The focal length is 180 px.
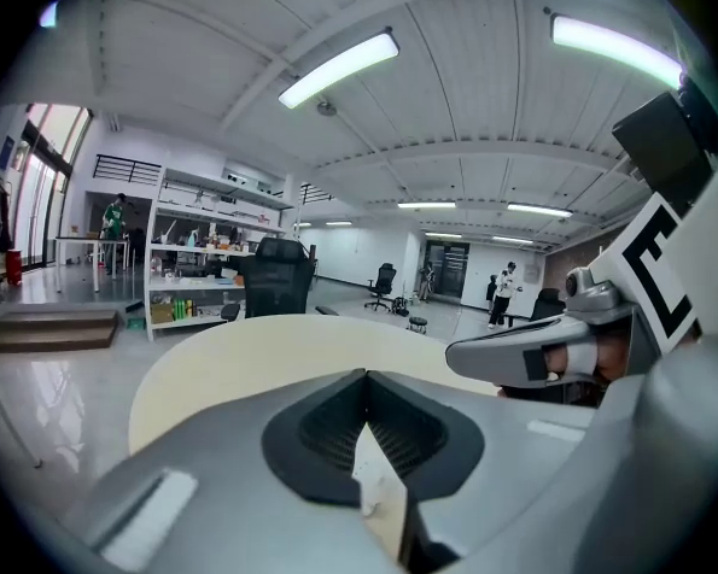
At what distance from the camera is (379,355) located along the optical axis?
2.024 feet

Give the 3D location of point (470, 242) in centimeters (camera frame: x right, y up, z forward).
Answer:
(361.4, 143.0, 526.3)

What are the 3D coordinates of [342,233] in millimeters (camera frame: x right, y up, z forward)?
(-556, 1755, 5764)

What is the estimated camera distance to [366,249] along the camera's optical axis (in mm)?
5491

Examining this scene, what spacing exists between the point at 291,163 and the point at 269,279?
2.770 meters

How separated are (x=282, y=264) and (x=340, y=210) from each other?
4.457 m

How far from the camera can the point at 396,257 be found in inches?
201.26

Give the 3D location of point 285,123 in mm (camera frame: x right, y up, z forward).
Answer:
(-1030, 2252, 1888)

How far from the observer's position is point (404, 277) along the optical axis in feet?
16.923

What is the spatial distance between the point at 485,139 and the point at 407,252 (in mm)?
3509

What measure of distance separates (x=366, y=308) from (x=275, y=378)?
3.999m

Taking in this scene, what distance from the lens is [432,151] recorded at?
1979mm

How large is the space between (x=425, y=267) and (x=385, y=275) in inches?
77.18

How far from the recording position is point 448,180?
2867 millimetres

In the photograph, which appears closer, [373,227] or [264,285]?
[264,285]

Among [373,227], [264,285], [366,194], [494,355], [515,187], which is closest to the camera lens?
[494,355]

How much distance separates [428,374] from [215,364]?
600mm

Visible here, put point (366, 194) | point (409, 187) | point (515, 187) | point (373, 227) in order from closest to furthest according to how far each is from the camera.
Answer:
point (515, 187) → point (409, 187) → point (366, 194) → point (373, 227)

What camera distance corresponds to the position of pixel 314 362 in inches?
20.23

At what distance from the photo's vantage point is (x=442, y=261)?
5506 mm

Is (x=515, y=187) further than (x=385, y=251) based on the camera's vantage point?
No

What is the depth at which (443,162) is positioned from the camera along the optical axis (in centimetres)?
236.0

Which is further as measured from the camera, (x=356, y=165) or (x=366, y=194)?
(x=366, y=194)
